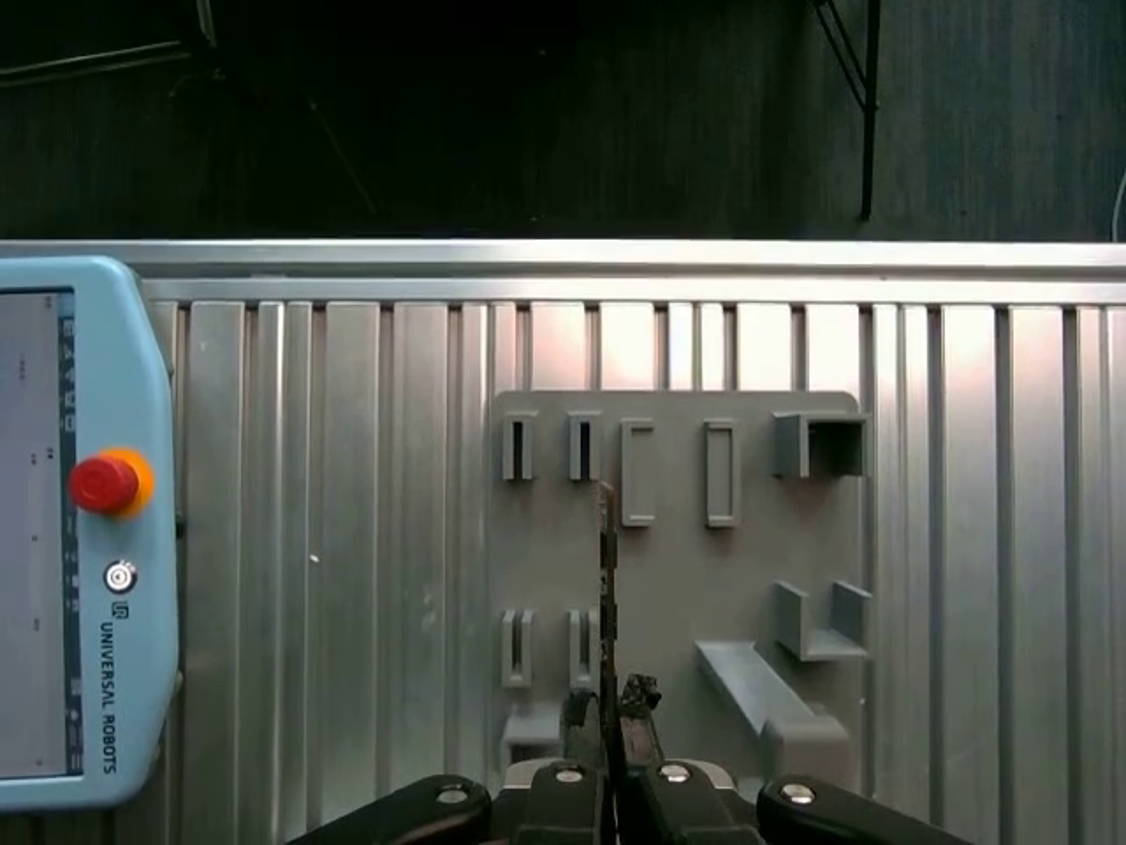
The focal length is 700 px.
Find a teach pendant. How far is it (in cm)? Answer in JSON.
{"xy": [150, 389], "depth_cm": 36.6}
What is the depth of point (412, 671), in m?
0.396
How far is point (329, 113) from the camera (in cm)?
124.3
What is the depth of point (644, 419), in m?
0.381
